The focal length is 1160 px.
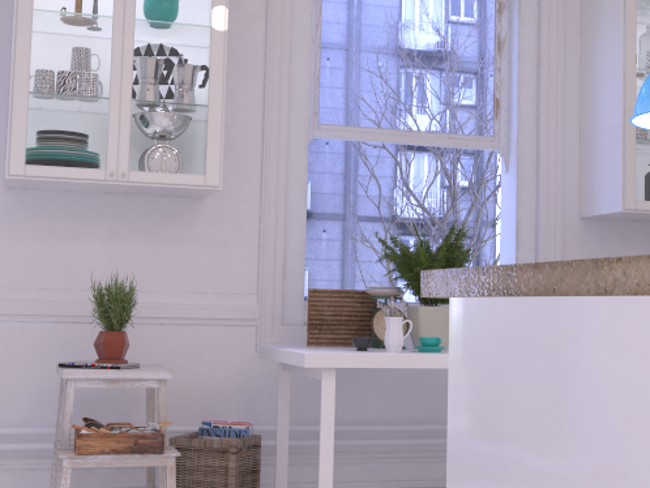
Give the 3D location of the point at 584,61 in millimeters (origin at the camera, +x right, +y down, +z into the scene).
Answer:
(1244, -874, 5484)

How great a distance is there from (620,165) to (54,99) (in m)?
2.46

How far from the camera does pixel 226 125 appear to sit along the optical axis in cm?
503

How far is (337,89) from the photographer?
533 centimetres

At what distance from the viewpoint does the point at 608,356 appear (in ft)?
4.37

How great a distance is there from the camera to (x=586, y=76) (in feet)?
17.9

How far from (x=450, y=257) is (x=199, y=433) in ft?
4.03

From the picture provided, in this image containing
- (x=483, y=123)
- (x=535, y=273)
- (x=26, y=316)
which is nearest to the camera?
(x=535, y=273)

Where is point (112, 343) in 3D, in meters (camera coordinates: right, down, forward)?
(-0.78, 0.37, 4.34)

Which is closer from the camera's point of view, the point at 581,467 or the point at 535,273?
the point at 581,467

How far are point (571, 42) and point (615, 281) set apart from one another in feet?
14.4

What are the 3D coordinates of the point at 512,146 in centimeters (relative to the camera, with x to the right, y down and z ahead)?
(90, -47, 549)

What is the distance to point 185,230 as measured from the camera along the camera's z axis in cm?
496

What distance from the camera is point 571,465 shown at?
1.41 m

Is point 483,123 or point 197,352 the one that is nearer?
point 197,352

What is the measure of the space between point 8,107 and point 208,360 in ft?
4.38

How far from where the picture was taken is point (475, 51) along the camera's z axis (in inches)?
218

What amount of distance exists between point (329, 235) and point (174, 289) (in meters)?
3.75

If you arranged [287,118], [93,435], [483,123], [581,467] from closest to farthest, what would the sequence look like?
[581,467] → [93,435] → [287,118] → [483,123]

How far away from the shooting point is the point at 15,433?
15.3ft

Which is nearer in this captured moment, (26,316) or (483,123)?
(26,316)

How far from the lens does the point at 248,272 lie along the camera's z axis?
198 inches
